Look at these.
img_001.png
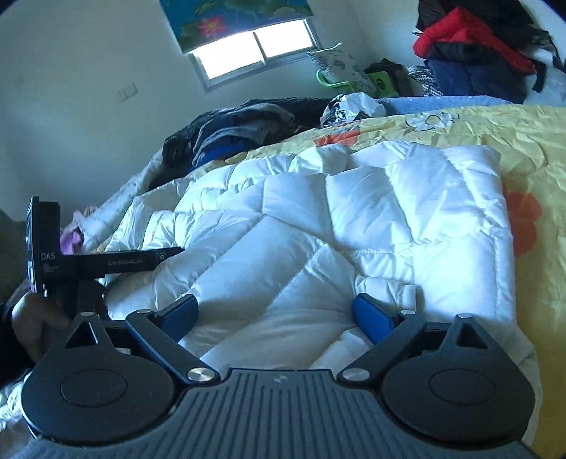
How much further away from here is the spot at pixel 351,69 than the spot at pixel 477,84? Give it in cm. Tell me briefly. Around 91.9 cm deeper.
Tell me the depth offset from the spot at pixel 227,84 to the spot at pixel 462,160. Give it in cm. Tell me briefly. -166.7 cm, approximately.
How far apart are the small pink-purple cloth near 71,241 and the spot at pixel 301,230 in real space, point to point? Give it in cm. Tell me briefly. It comes to 96.5 cm.
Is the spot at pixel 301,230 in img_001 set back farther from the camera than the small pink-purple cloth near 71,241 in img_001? No
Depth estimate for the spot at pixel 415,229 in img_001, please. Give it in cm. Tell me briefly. Depth: 14.5 cm.
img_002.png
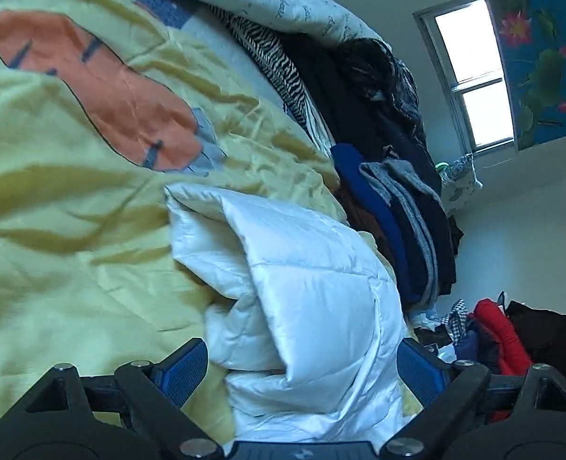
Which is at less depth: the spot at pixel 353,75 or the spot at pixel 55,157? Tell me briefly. The spot at pixel 55,157.
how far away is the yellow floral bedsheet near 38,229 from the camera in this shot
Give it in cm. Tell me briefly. 13.5 cm from the camera.
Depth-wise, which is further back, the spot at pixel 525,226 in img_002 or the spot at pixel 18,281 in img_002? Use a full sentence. The farther one is the spot at pixel 525,226 in img_002.
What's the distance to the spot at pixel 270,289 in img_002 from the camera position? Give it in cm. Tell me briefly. 14.9 cm, roughly.
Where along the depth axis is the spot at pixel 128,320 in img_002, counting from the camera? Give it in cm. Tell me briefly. Estimated at 15.2 cm.
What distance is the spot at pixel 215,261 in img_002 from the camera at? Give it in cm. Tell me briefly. I'd say 18.6 cm.
